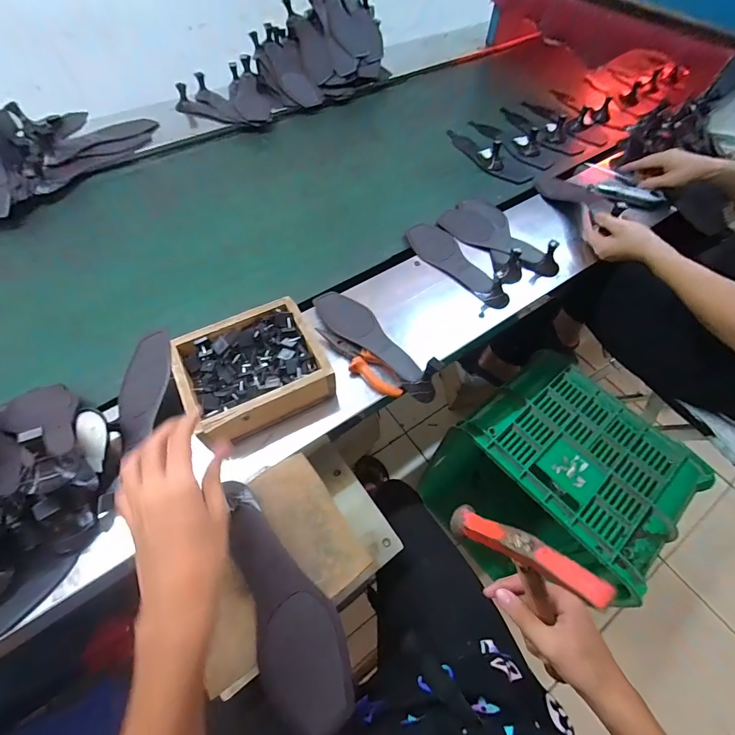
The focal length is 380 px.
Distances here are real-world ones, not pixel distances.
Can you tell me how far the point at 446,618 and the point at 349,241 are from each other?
2.290ft

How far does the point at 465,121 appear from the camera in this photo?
0.976 m

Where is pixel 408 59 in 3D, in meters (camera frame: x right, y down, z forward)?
(0.123, -0.912, 1.113)

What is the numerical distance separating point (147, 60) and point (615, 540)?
2.023 meters

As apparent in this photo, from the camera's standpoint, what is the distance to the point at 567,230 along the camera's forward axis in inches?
28.29

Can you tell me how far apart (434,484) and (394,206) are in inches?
34.51

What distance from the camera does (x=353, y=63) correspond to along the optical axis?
0.978 meters

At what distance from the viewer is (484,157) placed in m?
0.870

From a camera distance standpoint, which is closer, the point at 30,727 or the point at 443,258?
the point at 443,258

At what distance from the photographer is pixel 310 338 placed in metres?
0.504

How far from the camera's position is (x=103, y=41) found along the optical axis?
1.293 m

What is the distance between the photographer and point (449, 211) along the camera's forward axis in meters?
0.757

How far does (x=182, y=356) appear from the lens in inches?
19.39

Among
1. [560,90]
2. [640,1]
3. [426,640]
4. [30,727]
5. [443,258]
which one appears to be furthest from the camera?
[560,90]

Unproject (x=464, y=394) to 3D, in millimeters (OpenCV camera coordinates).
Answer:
(336, 93, 1298)

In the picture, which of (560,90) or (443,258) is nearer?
(443,258)

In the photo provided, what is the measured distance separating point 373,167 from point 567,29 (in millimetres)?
726

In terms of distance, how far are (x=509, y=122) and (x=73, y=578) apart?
4.095 feet

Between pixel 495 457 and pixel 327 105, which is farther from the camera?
pixel 327 105

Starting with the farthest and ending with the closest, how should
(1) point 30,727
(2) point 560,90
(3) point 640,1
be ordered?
(2) point 560,90
(3) point 640,1
(1) point 30,727

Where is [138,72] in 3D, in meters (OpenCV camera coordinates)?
(-0.843, -1.086, 1.387)

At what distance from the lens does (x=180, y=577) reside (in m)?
0.271

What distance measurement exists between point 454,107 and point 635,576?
3.744ft
